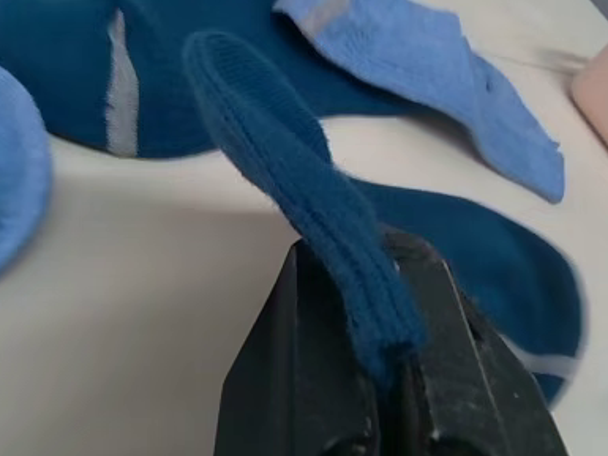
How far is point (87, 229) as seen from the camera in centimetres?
15.4

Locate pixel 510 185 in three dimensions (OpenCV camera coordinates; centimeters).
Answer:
(9.8, -2.1, 30.0)

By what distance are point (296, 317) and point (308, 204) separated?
14mm

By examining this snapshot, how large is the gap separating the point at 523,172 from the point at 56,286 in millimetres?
236

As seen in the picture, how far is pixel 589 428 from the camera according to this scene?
0.222m

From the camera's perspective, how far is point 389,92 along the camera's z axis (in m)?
0.277

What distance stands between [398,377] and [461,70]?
10.15 inches

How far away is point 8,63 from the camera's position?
0.157m

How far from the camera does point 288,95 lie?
0.325 ft

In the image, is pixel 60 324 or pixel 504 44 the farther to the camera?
pixel 504 44

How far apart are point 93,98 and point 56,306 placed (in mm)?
61

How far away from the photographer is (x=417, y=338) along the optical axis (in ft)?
0.209

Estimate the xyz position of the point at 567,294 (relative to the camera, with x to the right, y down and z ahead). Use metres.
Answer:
(0.107, 0.027, 0.258)

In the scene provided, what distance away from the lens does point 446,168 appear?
0.899ft

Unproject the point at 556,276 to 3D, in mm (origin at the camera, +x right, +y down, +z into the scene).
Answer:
(102, 20, 257)

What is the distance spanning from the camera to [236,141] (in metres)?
0.080

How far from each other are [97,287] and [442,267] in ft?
0.318

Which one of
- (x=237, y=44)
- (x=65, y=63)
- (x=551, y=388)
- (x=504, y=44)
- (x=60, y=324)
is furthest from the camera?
(x=504, y=44)

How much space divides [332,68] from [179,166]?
0.334ft

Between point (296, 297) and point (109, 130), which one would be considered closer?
point (296, 297)

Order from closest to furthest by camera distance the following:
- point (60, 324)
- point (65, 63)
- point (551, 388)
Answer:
point (60, 324), point (65, 63), point (551, 388)

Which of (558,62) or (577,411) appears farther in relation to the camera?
(558,62)

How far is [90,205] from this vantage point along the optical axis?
15.8 cm
